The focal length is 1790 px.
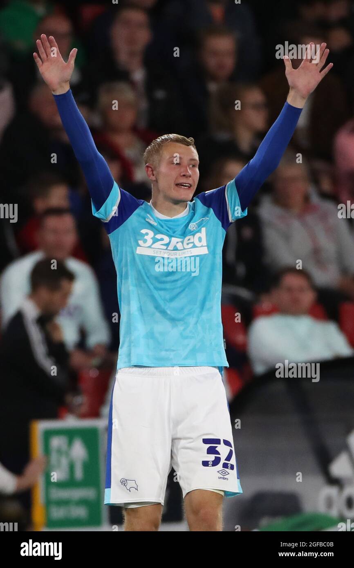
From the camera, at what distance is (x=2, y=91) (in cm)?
1563

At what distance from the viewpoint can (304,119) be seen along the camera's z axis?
16984 mm

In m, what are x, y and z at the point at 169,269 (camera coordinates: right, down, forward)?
(-0.03, -0.06, 7.60)

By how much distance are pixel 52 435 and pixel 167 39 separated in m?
5.22

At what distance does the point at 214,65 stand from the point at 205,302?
9485mm

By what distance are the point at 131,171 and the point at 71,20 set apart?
2530 mm

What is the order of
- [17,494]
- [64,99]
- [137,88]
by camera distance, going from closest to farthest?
[64,99] < [17,494] < [137,88]

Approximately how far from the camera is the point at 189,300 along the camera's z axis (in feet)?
24.7

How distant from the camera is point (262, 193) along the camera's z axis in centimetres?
1577

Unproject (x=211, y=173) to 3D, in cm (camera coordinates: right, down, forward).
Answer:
(29, -93, 1513)

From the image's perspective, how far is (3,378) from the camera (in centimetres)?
1352

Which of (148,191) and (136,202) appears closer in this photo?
(136,202)

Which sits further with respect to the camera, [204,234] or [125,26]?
[125,26]

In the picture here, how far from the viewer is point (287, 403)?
13.9 m

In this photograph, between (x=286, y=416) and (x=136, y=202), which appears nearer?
(x=136, y=202)

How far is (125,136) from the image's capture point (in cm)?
1576

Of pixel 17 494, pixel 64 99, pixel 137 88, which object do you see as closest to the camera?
pixel 64 99

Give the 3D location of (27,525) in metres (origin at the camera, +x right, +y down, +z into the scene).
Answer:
(-1.09, 1.76, 13.02)

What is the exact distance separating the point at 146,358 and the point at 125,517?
2.21 feet

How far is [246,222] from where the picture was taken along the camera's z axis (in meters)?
15.0

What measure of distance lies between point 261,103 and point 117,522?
500 centimetres

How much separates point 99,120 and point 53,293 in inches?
94.7

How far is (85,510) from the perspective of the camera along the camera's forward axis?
43.1 ft
